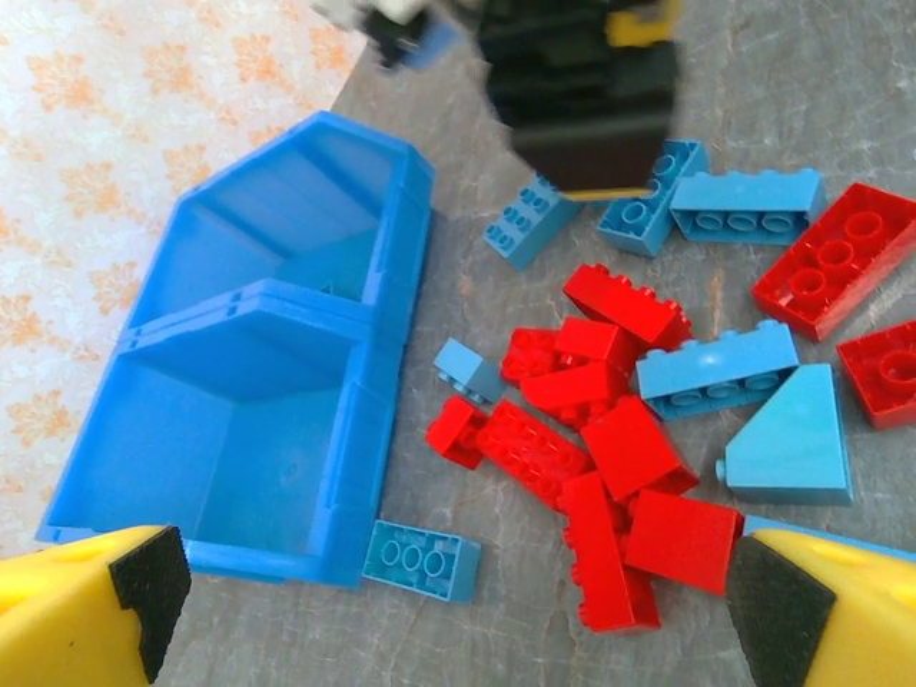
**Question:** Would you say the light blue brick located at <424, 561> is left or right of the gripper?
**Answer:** left

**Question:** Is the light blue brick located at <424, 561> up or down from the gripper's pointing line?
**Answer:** down

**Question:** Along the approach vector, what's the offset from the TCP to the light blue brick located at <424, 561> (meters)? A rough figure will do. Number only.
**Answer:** 0.15

